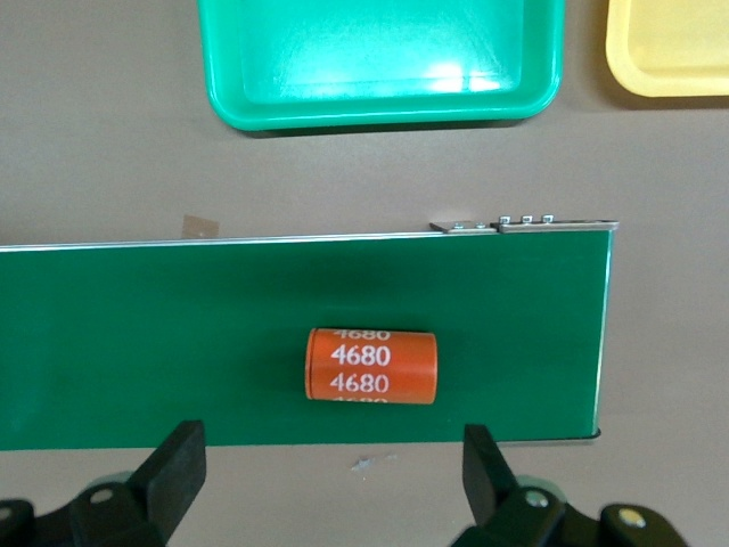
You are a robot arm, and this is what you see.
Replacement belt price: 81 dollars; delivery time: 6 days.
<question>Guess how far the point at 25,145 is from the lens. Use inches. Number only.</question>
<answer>13.8</answer>
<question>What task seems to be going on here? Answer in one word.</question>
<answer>Sorting</answer>
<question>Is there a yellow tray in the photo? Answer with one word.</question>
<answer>Yes</answer>
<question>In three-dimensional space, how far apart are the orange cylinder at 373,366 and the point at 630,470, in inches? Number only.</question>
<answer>11.7</answer>
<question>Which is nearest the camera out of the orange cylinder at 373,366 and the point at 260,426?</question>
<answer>orange cylinder at 373,366</answer>
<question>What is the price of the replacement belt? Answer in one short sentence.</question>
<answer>The replacement belt costs 81 dollars.</answer>
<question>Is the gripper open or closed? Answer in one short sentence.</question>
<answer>The gripper is open.</answer>
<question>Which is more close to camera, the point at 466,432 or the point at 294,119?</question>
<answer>point at 466,432</answer>
